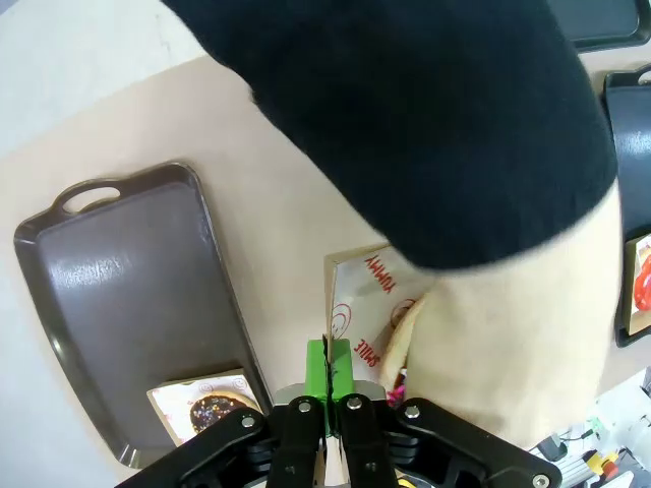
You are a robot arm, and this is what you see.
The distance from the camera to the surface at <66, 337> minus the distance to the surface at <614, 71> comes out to 8.6 cm.
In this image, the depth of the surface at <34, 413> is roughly 44.5 cm.
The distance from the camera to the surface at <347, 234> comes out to 38.3 cm.
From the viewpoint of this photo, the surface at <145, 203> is 37.0 cm away.
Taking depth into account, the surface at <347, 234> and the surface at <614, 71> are 40.0 cm apart.
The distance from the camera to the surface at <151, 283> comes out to 39.0 cm.
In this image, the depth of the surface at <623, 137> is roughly 35.4 cm.
